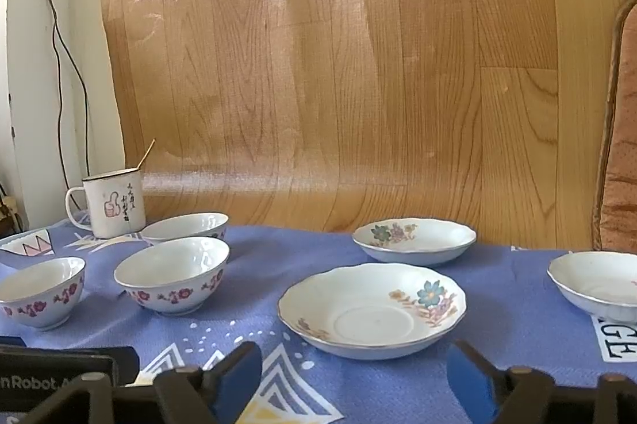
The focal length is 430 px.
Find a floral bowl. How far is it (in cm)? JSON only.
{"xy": [369, 311], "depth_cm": 28.9}
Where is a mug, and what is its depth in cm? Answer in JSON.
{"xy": [113, 194], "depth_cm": 50.9}
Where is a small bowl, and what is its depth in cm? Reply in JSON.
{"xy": [40, 295], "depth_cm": 25.3}
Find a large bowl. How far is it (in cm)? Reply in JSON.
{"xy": [618, 287], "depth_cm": 29.6}
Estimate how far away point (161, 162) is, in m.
0.636
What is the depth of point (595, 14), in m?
0.359
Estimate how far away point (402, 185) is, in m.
0.507
